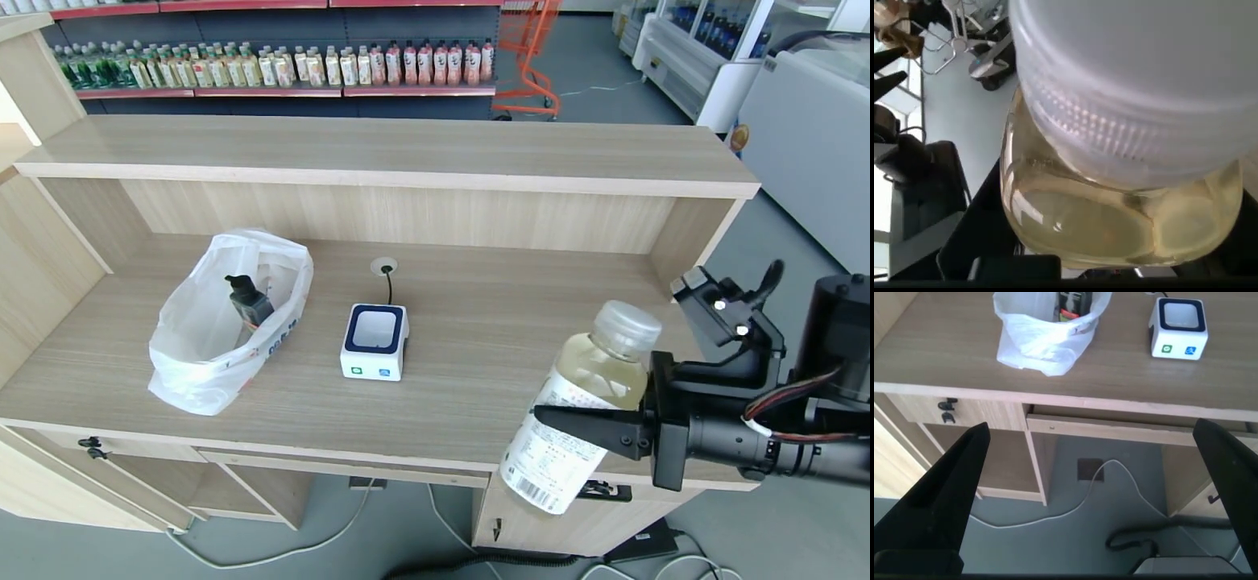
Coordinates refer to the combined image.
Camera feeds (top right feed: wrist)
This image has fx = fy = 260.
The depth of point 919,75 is 3.1 meters.
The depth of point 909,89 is 2.8 meters.
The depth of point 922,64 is 3.3 meters.
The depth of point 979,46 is 2.1 meters.
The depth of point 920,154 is 0.5 meters.
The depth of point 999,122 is 1.9 meters.
